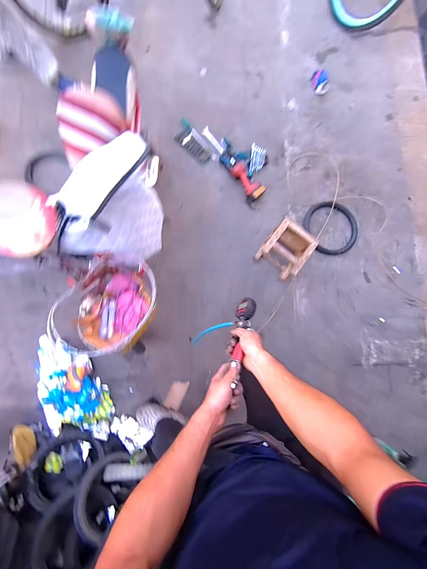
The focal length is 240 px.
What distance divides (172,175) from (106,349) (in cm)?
127.3

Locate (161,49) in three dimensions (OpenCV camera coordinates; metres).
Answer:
(-0.379, -1.709, 1.715)

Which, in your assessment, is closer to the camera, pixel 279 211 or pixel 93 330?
pixel 93 330

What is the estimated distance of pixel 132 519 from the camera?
36.6 centimetres

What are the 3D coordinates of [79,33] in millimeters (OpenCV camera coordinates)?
(-949, -1776, 1669)

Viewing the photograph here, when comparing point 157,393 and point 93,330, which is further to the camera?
point 157,393

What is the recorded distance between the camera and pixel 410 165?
1703 millimetres

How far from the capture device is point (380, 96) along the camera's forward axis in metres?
1.794

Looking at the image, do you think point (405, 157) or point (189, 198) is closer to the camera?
point (189, 198)

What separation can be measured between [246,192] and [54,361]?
1.507 metres

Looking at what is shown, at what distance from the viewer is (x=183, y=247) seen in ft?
4.528

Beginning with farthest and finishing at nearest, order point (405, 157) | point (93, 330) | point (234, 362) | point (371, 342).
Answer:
1. point (405, 157)
2. point (371, 342)
3. point (93, 330)
4. point (234, 362)

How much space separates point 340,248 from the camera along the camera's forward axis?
1.586m

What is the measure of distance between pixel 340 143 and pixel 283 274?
1087 millimetres

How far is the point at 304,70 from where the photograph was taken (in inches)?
69.97

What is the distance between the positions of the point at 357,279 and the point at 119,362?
161.1 cm

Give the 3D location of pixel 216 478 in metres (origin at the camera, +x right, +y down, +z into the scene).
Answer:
(0.005, 0.391, 0.476)

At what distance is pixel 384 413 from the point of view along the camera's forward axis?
5.059 feet

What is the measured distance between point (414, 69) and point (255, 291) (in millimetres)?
2086

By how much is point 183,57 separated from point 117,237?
1.834 meters

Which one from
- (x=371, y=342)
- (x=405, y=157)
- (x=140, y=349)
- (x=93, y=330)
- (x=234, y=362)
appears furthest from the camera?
(x=405, y=157)

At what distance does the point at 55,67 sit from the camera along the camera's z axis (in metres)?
1.448

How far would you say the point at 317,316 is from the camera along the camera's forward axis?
1539 millimetres
